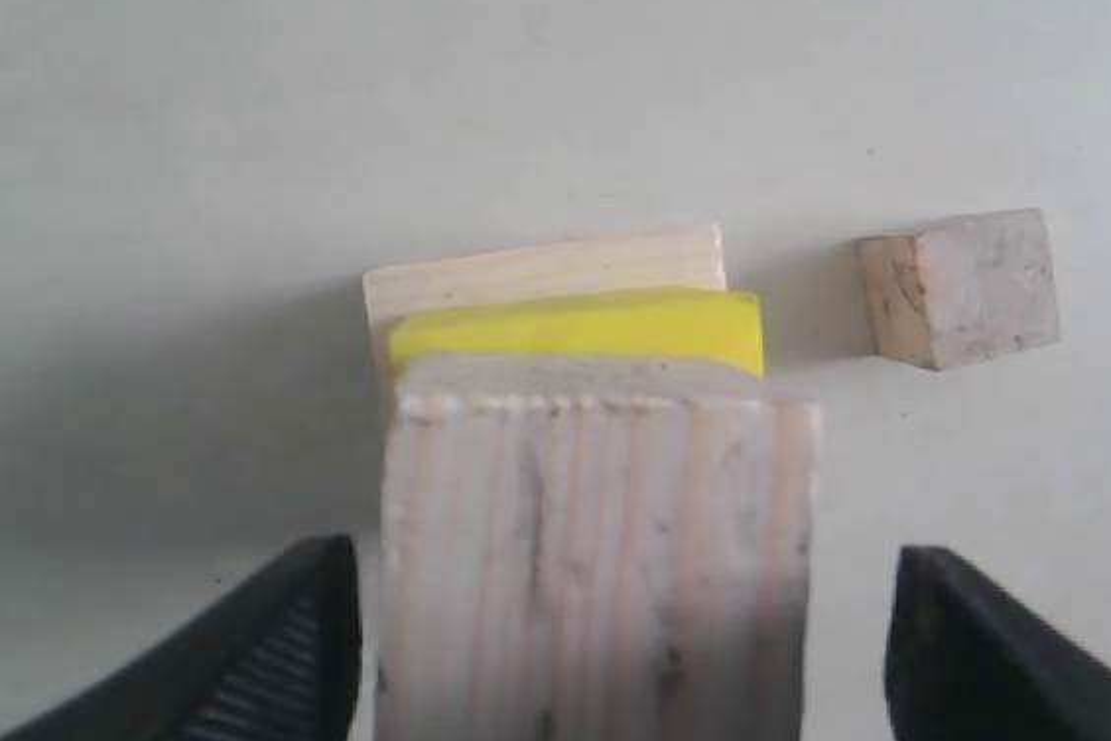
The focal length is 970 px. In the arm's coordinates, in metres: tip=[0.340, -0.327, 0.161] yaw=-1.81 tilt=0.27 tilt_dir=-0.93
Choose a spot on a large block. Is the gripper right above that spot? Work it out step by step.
Large block: at (515, 590)
Going straight down, the gripper lands at: (639, 612)
Offset right in the picture ≈ -0.016 m
Offset up in the picture ≈ 0.008 m
Picture right, in the arm's axes = (cos(yaw), sin(yaw)) = (cos(-1.81), sin(-1.81)) = (-0.237, -0.972)
Picture up, in the arm's axes = (-sin(yaw), cos(yaw)) = (0.972, -0.237)
Move = offset right × picture right + offset up × picture up = -0.016 × (-0.237, -0.972) + 0.008 × (0.972, -0.237) = (0.012, 0.014) m
Goal = tip + move = (0.340, -0.327) + (0.012, 0.014) = (0.352, -0.313) m
Distance to move = √(0.012² + 0.014²) = 0.018 m
Lined up (within 0.02 m)? 0.018 < 0.02, so yes
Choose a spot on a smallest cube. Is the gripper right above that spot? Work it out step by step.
Smallest cube: at (960, 290)
Going straight down, the gripper lands at: (639, 612)
Offset right in the picture ≈ 0.116 m
Offset up in the picture ≈ 0.027 m
Picture right, in the arm's axes = (cos(yaw), sin(yaw)) = (cos(-1.81), sin(-1.81)) = (-0.237, -0.972)
Picture up, in the arm's axes = (-sin(yaw), cos(yaw)) = (0.972, -0.237)
Move = offset right × picture right + offset up × picture up = 0.116 × (-0.237, -0.972) + 0.027 × (0.972, -0.237) = (-0.001, -0.119) m
Goal = tip + move = (0.340, -0.327) + (-0.001, -0.119) = (0.339, -0.446) m
Distance to move = √((-0.001)² + (-0.119)²) = 0.119 m
Lined up (within 0.02 m)? 0.119 ≥ 0.02, so no
